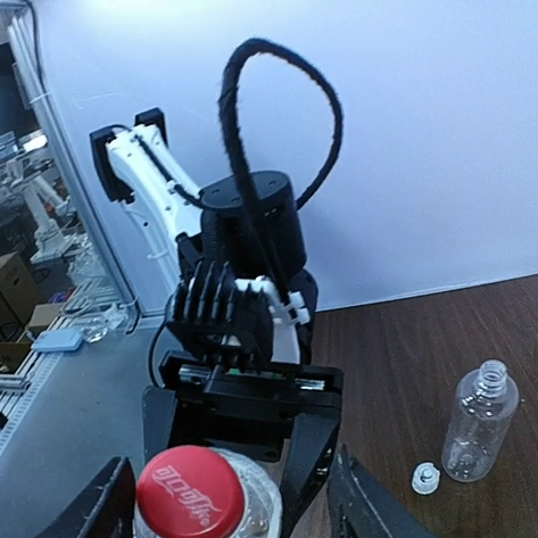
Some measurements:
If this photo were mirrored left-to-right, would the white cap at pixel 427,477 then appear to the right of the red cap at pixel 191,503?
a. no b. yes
a.
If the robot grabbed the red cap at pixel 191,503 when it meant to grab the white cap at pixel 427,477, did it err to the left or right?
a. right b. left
b.
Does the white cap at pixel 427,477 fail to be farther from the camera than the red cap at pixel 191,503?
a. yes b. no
b.
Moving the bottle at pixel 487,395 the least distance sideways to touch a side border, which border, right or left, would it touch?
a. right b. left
a.
